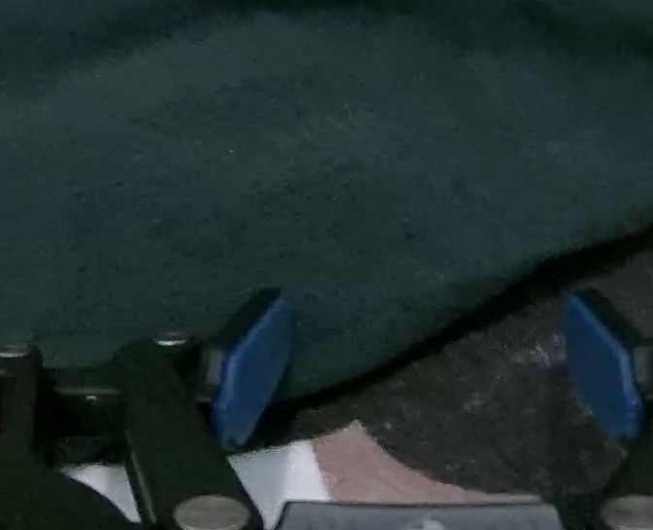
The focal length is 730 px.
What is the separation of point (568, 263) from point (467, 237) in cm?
3.1

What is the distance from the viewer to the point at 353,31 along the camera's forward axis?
20.3 centimetres

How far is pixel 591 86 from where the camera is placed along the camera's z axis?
0.653ft

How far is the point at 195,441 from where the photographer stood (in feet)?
0.268

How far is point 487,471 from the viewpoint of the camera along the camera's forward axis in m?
0.160

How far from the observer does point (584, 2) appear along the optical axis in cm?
19.5

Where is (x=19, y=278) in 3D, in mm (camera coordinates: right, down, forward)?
(-81, 6, 179)

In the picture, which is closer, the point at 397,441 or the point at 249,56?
the point at 397,441

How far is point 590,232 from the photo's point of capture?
18.5cm

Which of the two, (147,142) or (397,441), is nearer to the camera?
(397,441)

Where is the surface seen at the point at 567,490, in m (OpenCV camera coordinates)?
(0.053, 0.054, 0.155)

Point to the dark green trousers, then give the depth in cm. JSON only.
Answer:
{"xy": [237, 98], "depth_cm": 19.8}

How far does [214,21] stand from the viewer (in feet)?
0.675

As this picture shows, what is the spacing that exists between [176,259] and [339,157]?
0.167 feet

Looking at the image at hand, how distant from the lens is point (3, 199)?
0.187 meters

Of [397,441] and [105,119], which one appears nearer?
[397,441]

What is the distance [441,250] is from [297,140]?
0.049m

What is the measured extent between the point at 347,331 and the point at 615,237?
0.259 feet
